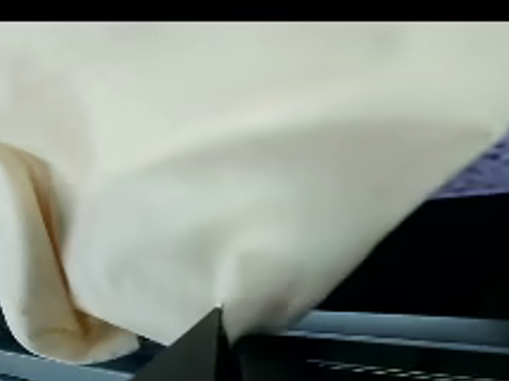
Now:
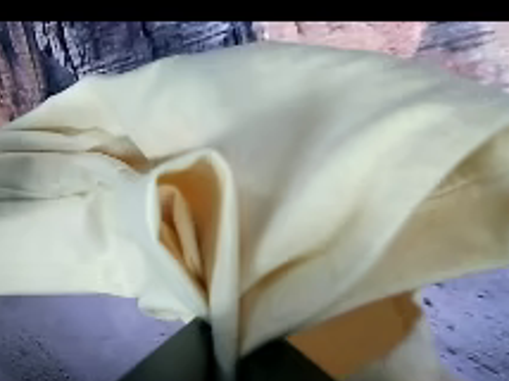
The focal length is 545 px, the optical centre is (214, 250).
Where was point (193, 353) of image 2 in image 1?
on the gripper
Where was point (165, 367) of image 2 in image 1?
on the gripper
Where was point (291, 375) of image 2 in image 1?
on the gripper
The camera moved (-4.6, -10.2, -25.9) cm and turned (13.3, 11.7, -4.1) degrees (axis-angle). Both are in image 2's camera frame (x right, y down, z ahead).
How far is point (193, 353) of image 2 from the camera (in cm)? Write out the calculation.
In image 1: it moves with the camera, so can't triangulate
Depth by eye ≈ 12.9 cm
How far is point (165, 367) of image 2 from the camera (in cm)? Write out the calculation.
In image 1: it moves with the camera, so can't triangulate
Depth by eye ≈ 12.0 cm
